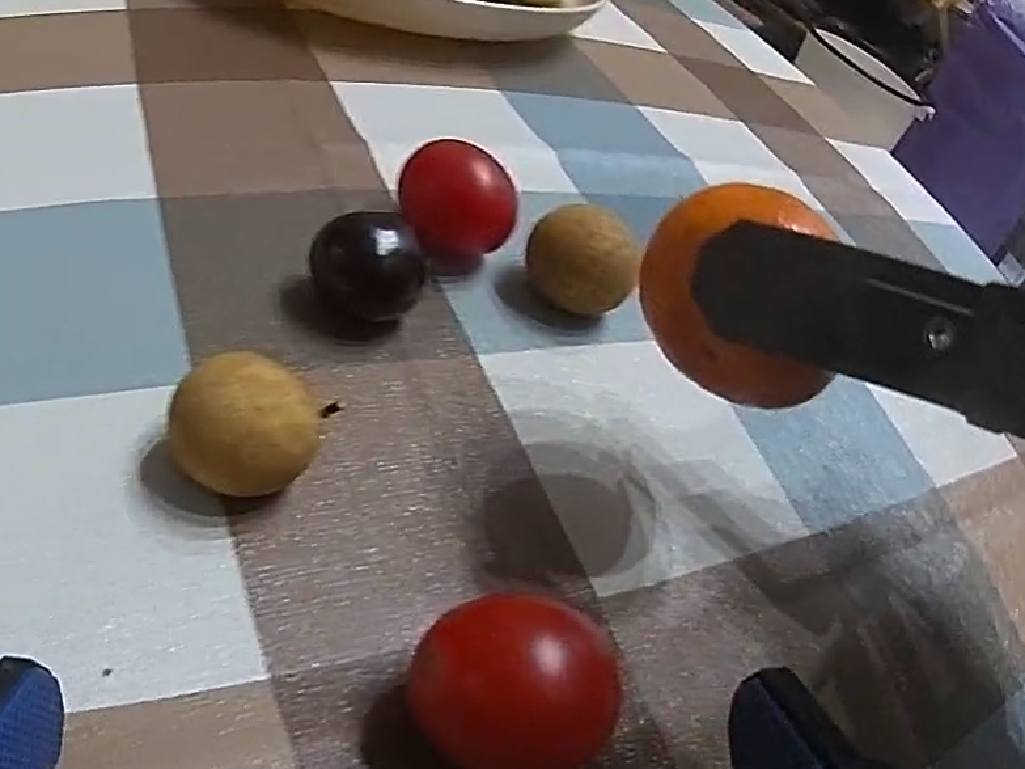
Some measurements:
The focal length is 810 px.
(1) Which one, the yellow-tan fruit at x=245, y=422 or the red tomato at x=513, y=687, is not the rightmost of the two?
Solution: The yellow-tan fruit
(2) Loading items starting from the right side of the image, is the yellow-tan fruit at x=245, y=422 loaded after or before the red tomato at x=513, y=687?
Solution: After
